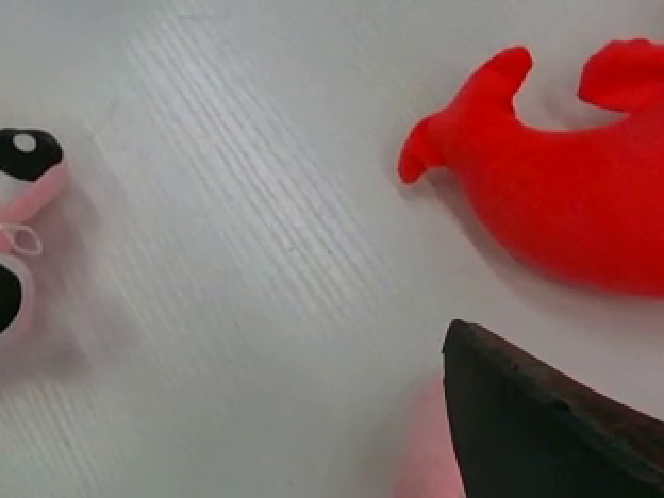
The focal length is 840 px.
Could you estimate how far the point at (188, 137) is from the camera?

35.2 cm

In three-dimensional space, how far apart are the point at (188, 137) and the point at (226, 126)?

1.7 cm

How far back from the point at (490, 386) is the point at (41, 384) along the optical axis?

20.3 cm

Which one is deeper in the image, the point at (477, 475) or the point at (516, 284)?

the point at (516, 284)

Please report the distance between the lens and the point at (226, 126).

35.3 cm

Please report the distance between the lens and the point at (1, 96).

35.8 cm

